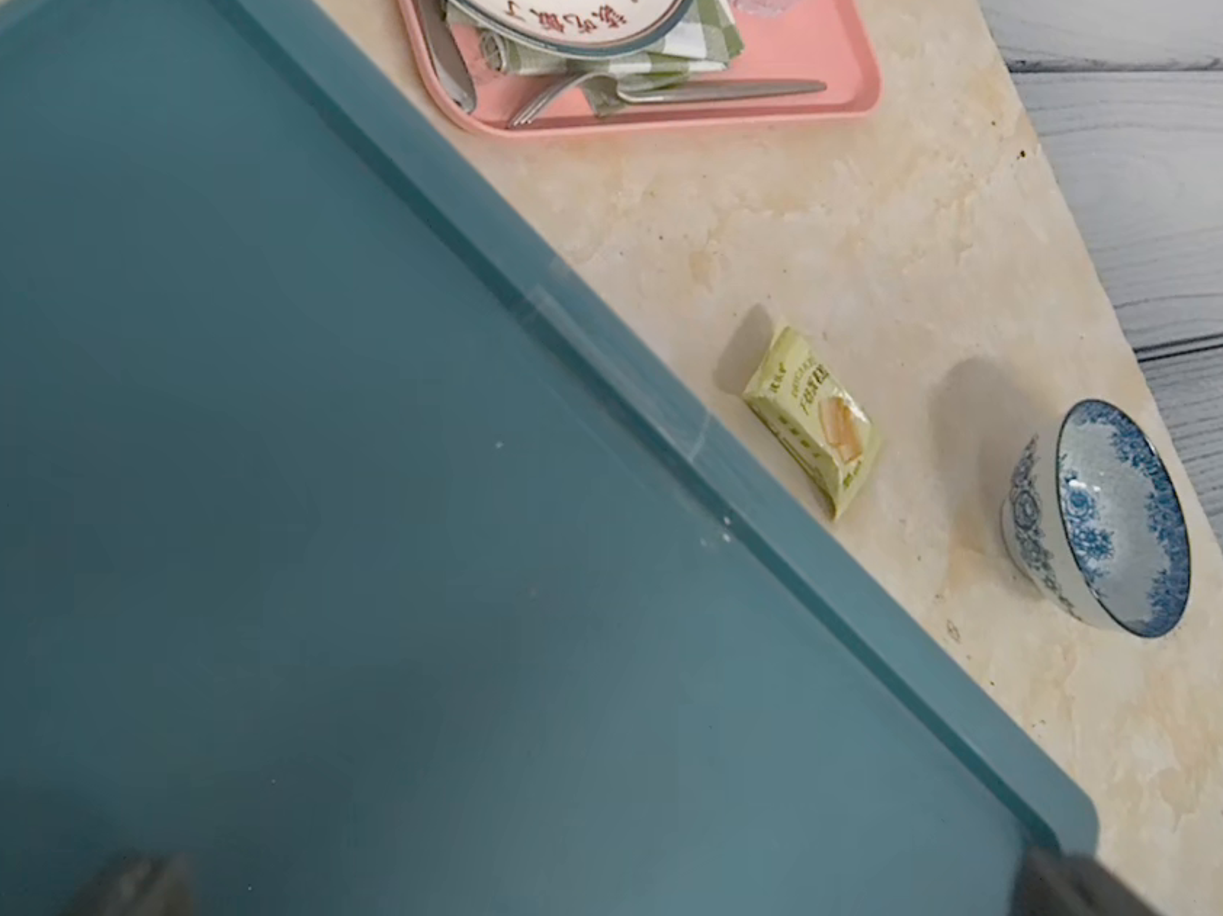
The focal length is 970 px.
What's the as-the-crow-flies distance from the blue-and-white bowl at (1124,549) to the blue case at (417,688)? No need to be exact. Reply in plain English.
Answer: The straight-line distance between the blue-and-white bowl at (1124,549) and the blue case at (417,688) is 0.54 m.
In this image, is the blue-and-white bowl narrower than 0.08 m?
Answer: No.
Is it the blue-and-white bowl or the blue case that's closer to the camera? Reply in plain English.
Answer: Between the blue case and the blue-and-white bowl, the nearer to the camera turns out to be the blue case.
